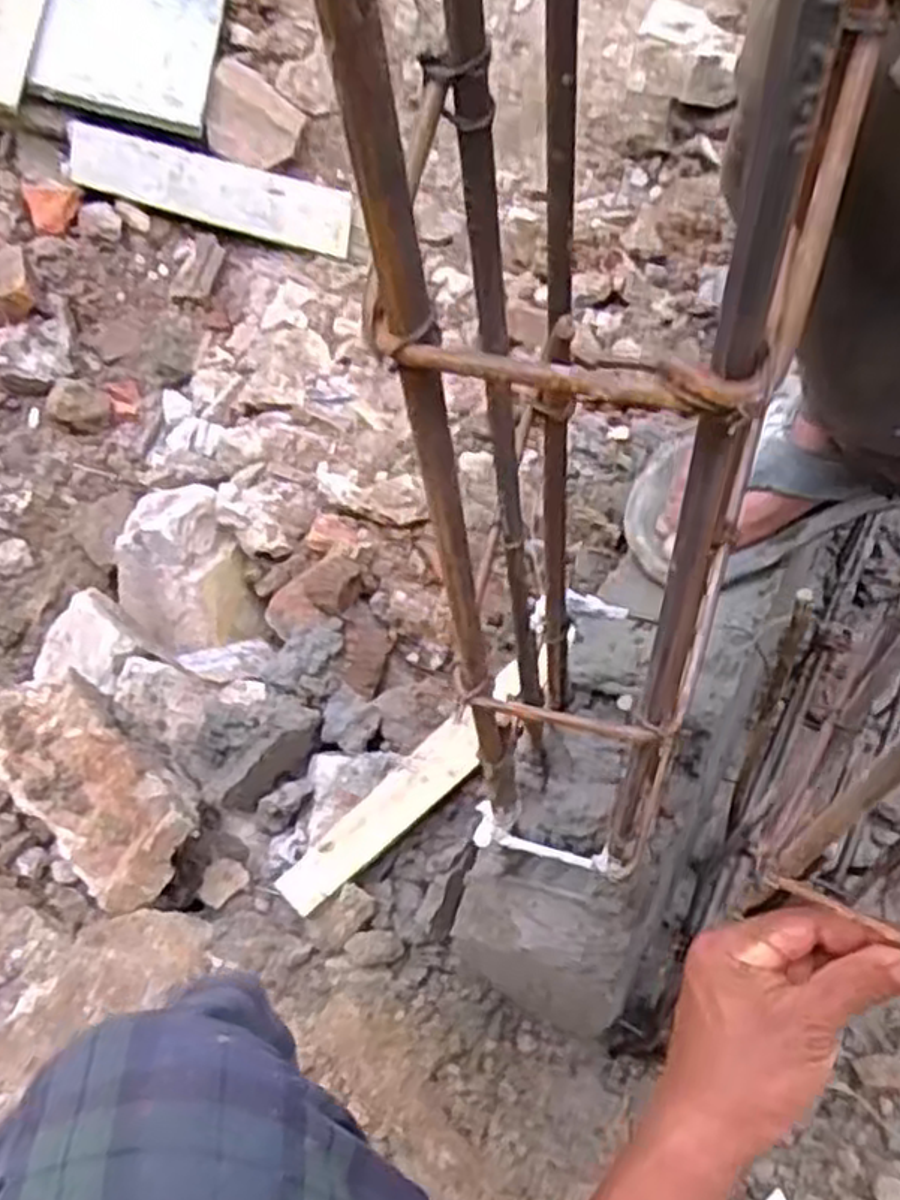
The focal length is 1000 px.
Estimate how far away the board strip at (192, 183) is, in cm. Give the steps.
Edge pixels: (69, 154), (352, 230)
True size ≈ 33.2 cm
Size in the image = √((352 - 69)² + (230 - 154)²) = 293 px
Depth = focal length · true size / size in the image = 1000 · 33.2 / 293 = 113.3 cm
